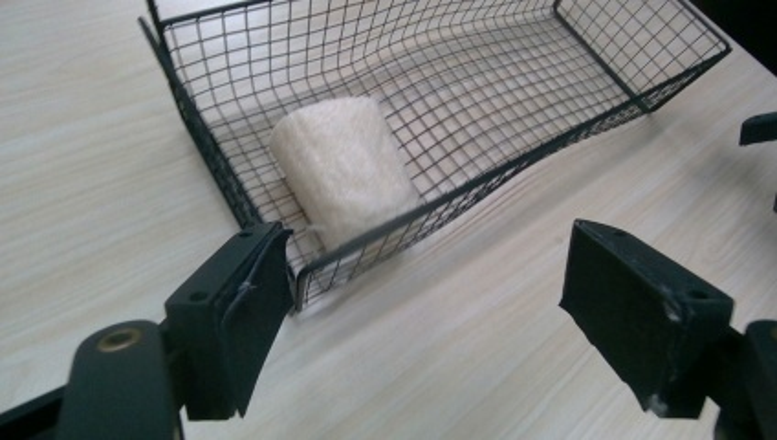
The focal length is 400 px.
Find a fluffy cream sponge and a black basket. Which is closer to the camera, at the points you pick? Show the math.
Fluffy cream sponge: pixel (332, 149), depth ≈ 19.5 cm
Black basket: pixel (501, 77), depth ≈ 33.9 cm
Comparison: 19.5 < 33.9
Answer: fluffy cream sponge
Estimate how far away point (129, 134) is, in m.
0.242
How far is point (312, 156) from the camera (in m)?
0.196
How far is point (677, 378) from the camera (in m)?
0.067
